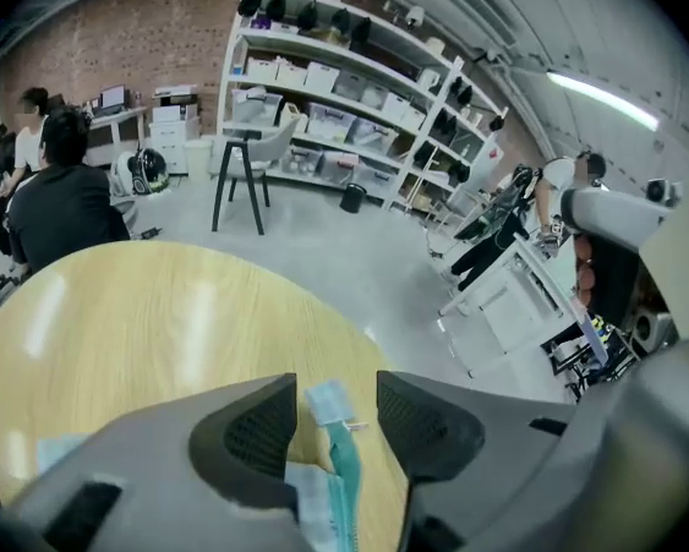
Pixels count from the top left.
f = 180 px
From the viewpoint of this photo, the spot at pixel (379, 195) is 2.15 m away.
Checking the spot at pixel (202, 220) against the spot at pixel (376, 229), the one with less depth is the spot at pixel (202, 220).
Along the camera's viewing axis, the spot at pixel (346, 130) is 1.52 m out.
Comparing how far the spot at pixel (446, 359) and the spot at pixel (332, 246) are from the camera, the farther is the spot at pixel (332, 246).
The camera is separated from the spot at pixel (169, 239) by 0.95 m.
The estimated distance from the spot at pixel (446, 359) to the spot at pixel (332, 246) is 1.16 m.
